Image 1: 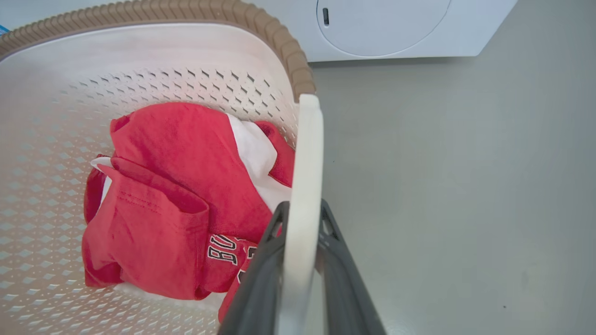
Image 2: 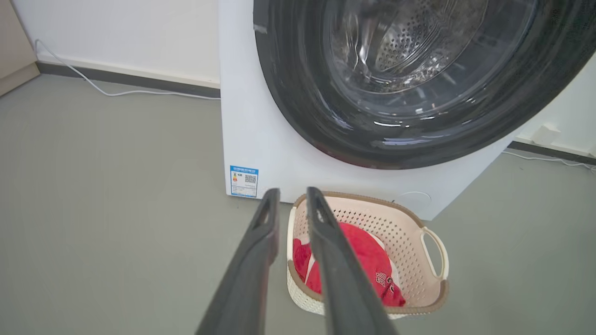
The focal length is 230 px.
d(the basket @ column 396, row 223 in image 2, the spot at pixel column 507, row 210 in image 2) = 0.58 metres
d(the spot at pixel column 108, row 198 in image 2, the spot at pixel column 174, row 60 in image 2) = 0.69 metres
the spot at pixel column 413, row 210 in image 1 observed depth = 0.23 metres
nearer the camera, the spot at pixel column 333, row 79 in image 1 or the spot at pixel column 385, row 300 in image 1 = The spot at pixel column 385, row 300 in image 1
